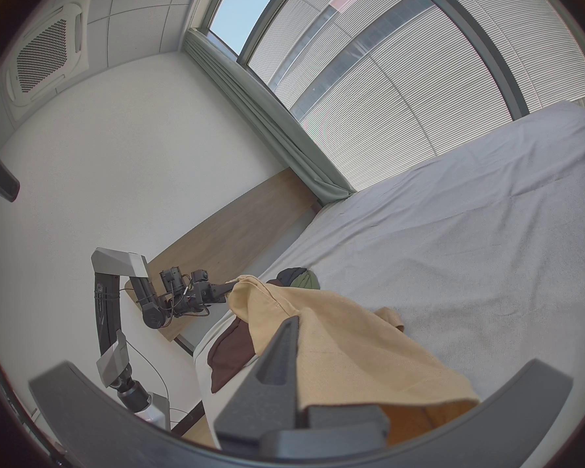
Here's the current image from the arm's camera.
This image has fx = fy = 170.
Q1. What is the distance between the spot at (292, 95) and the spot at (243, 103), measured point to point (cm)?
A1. 43.9

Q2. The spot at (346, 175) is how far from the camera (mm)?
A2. 1276

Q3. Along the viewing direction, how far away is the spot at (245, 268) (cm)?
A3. 104.1

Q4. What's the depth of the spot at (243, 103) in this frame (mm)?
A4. 1219

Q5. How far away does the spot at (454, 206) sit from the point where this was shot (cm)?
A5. 36.3

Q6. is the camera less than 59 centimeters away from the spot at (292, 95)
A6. No

